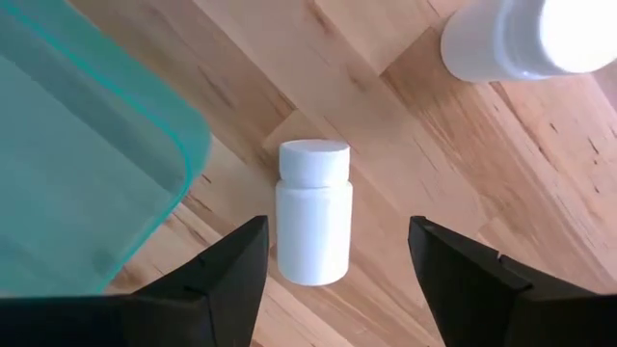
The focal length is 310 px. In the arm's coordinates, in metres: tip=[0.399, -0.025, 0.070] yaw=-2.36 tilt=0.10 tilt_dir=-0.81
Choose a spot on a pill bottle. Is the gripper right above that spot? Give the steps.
Pill bottle: at (312, 212)
Spot straight below the gripper: (336, 189)
Gap right in the picture ~ -0.011 m
Gap up in the picture ~ -0.011 m
Picture right, in the arm's axes = (cos(yaw), sin(yaw)) = (cos(-2.36), sin(-2.36)) = (-0.710, -0.704)
Picture up, in the arm's axes = (-sin(yaw), cos(yaw)) = (0.704, -0.710)
Move = gap right * picture right + gap up * picture up = -0.011 * (-0.710, -0.704) + (-0.011) * (0.704, -0.710) = (0.000, 0.016) m
Target = tip + move = (0.399, -0.025) + (0.000, 0.016) = (0.399, -0.009) m
Length of the move = sqrt(0.000**2 + 0.016**2) = 0.016 m
Lined up (within 0.02 m)? 0.016 < 0.02, so yes
